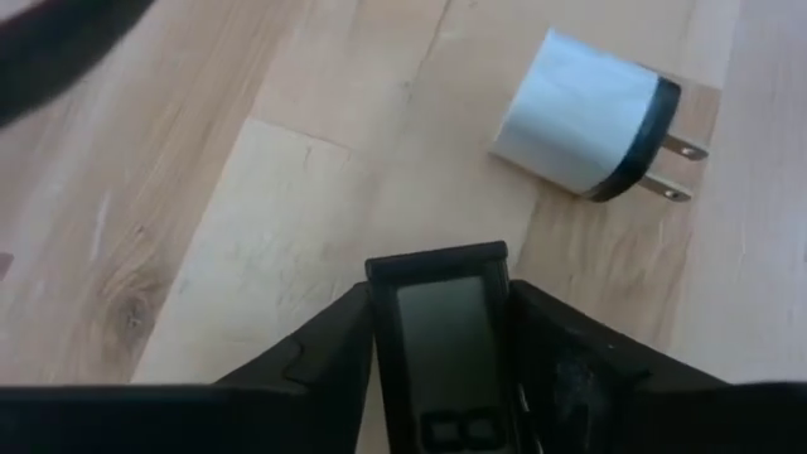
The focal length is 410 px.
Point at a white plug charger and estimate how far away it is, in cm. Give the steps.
Pixel: (583, 116)
Opposite edges: (582, 195), (636, 64)
Size in pixels = √((636 − 582)² + (195 − 64)²) = 142 px
Actual size ≈ 3.1 cm
Distance = focal length × actual size ÷ size in pixels = 410 × 3.1 ÷ 142 = 9.0 cm
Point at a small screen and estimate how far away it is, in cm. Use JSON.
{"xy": [440, 334], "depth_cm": 9.4}
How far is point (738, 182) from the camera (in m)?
0.11
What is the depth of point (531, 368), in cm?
8.9
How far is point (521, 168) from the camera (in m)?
0.11
